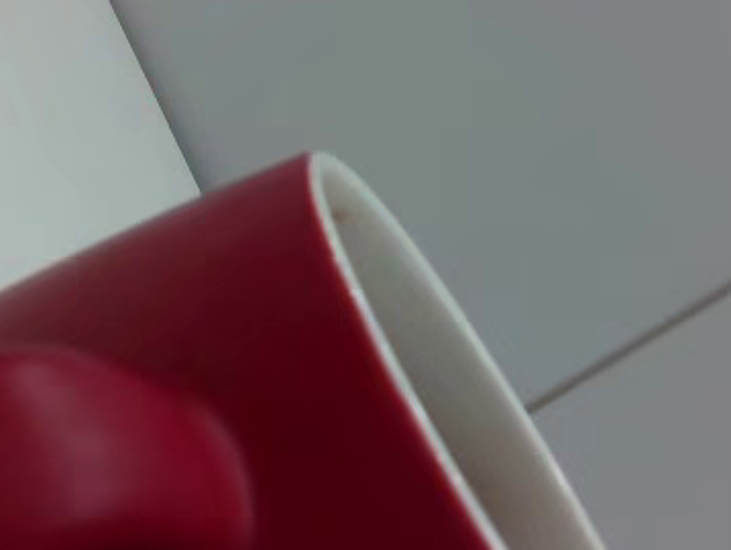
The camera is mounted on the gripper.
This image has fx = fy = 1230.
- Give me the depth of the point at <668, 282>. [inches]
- Roughly 17.4 inches.
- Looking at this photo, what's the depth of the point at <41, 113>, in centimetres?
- Roughly 37.4 centimetres from the viewpoint.
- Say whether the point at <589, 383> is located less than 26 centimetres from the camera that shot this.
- No
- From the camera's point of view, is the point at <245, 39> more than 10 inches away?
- Yes
